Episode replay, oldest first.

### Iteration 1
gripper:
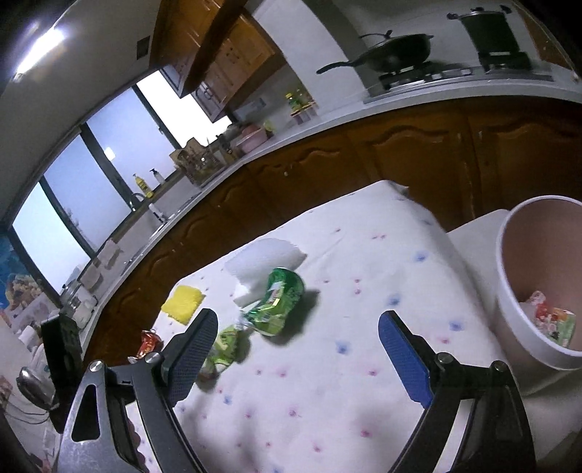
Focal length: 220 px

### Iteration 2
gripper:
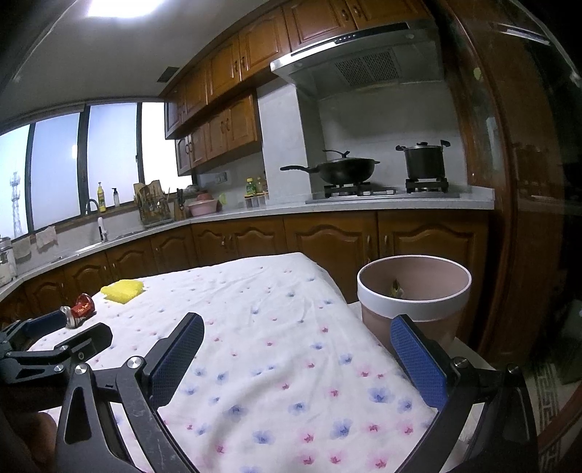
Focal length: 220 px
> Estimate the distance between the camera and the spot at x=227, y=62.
About 1.152 m
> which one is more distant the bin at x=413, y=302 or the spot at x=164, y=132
The spot at x=164, y=132
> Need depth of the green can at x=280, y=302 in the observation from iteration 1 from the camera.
About 0.258 m
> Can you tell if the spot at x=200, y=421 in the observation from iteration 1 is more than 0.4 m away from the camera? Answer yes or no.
No
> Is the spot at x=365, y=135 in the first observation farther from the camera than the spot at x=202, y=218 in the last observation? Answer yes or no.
No
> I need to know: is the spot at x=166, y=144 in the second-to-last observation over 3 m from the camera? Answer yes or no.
No
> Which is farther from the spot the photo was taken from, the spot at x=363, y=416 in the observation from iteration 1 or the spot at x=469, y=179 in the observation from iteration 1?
The spot at x=469, y=179 in the observation from iteration 1
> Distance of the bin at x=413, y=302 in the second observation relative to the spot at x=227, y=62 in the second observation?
About 1.814 m
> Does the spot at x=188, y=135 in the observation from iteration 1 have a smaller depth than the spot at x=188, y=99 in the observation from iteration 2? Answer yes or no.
No
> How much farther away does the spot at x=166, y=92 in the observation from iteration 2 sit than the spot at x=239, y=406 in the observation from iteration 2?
About 1.482 m
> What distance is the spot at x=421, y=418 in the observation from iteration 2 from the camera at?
About 0.117 m
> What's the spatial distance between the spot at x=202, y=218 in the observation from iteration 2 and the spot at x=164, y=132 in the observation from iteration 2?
About 1.312 m
